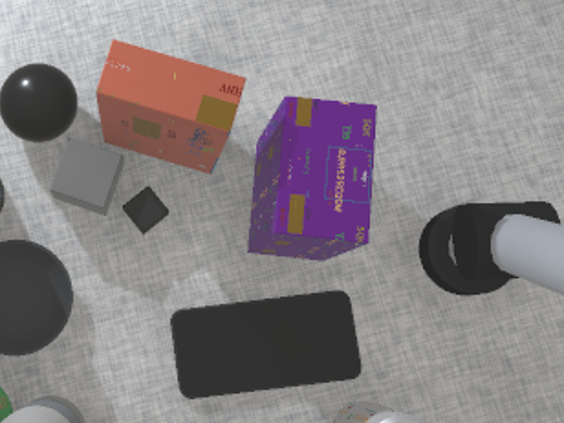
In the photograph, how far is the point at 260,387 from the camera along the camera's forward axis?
0.81m

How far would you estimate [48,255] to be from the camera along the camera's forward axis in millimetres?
790

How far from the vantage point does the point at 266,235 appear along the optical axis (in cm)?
71.3

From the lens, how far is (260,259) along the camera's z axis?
32.81 inches

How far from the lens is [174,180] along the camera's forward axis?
831 millimetres

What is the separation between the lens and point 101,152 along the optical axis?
77.8cm
